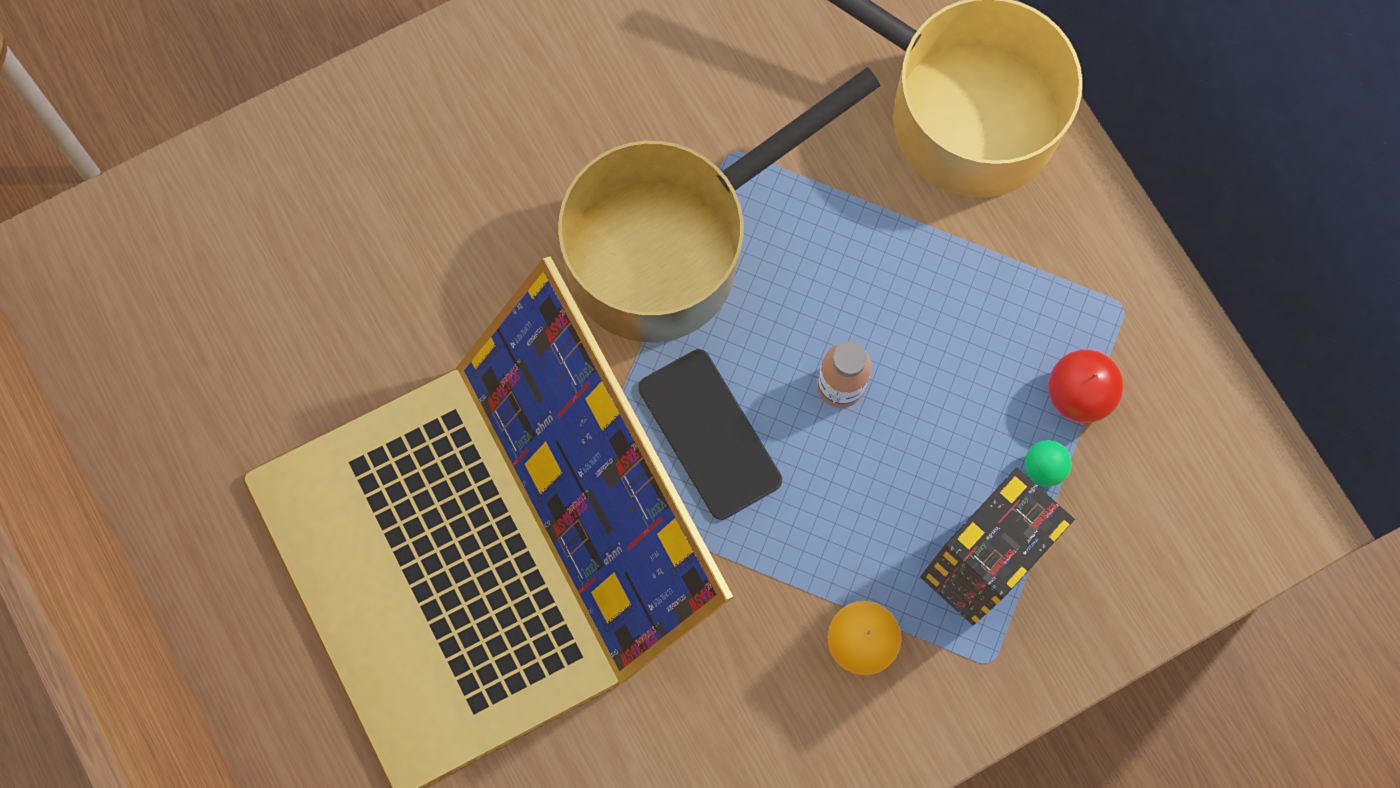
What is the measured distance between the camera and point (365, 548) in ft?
5.844

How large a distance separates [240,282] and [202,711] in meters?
0.408

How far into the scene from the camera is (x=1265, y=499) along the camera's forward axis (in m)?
1.824

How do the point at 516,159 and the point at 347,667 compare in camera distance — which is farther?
the point at 516,159

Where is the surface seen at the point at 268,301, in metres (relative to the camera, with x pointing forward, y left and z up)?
(1.853, 0.412, 0.088)

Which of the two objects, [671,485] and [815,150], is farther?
[815,150]

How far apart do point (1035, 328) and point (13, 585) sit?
3.180 ft

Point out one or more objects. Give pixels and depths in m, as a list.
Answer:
- box (996, 546): 1.639 m
- laptop (488, 543): 1.784 m

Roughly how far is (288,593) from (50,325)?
0.350 meters

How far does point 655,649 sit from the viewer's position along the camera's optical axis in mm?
1696

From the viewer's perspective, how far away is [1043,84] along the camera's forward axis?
192.5cm

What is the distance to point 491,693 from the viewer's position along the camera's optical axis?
174.8 cm

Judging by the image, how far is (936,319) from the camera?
186.2 cm

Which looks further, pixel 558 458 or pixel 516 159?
pixel 516 159

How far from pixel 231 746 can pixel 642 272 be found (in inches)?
22.83

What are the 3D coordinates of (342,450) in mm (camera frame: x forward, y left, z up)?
(1805, 333, -53)

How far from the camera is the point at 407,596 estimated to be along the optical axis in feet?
5.809

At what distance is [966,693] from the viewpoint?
1.771m
